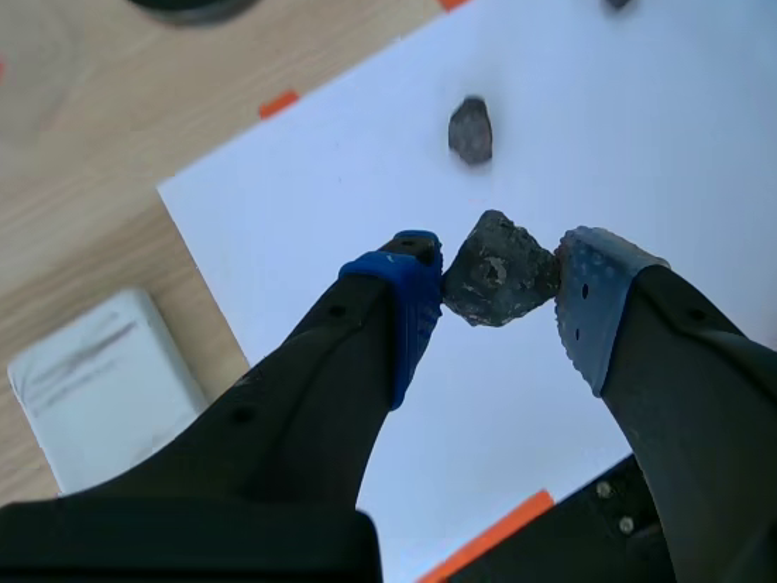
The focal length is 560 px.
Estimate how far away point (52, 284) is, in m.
0.245
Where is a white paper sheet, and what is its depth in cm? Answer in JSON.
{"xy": [700, 160], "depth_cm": 24.3}
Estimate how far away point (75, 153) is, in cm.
25.7
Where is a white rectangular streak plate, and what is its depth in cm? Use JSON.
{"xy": [100, 387], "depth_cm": 22.2}
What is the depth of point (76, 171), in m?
0.255
